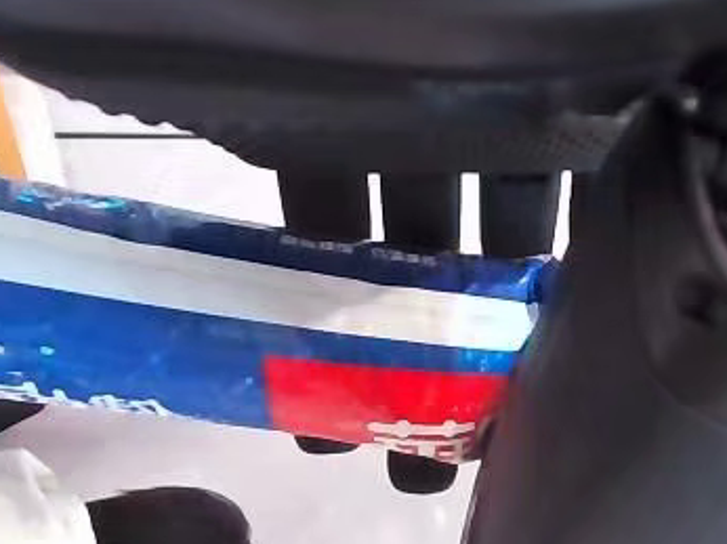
| distance between pixel x=530, y=320 and pixel x=152, y=362 (meters) | 0.068 |
| pixel x=572, y=148 camera depth (meters) | 0.068 |
| farther from lens, pixel x=530, y=320 or pixel x=566, y=461 | pixel x=530, y=320 |
| distance camera to pixel x=312, y=286 (meters) | 0.115 |
| pixel x=566, y=383 observed depth (meters) | 0.059 |
| straight-line distance pixel x=566, y=383 to pixel x=599, y=208 (meters) | 0.017 |
| camera-to-pixel x=152, y=362 distance (meters) | 0.112 |
| pixel x=599, y=208 range from camera (meters) | 0.058 |
